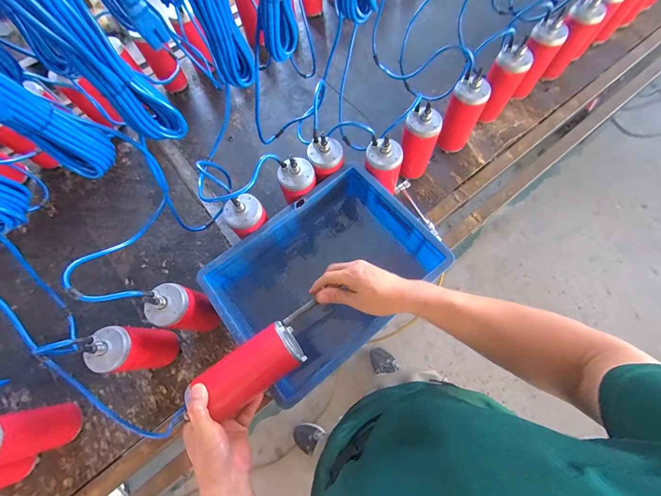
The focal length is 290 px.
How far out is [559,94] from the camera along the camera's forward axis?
2.645 feet

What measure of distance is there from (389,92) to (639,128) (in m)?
1.755

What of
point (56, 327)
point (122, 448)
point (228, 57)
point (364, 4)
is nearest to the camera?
point (228, 57)

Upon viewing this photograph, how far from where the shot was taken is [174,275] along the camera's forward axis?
701 millimetres

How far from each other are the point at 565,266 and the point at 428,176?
111.1cm

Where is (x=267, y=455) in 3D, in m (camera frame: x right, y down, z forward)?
(-0.260, 0.855, 1.205)

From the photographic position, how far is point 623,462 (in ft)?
0.653

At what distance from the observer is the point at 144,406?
0.608 metres

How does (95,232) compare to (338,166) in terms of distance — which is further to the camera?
(95,232)

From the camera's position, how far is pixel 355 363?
4.281ft

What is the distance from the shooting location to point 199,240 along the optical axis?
2.391 ft

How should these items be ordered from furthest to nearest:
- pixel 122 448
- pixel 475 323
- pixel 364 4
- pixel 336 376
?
1. pixel 336 376
2. pixel 122 448
3. pixel 364 4
4. pixel 475 323

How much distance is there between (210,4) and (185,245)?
51.6 centimetres

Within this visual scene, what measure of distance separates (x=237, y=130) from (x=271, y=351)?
2.109 ft

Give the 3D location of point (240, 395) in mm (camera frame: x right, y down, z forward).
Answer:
(-136, 223, 443)

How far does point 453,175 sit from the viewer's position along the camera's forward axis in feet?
2.478

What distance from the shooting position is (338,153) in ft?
1.999

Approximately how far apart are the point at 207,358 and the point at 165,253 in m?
0.280

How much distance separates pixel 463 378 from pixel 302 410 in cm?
70.4

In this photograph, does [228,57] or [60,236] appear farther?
[60,236]

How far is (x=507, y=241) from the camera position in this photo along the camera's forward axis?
4.758 feet

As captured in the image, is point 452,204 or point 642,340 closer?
point 452,204

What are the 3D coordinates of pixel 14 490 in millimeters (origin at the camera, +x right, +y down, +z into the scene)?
(-619, 476, 574)
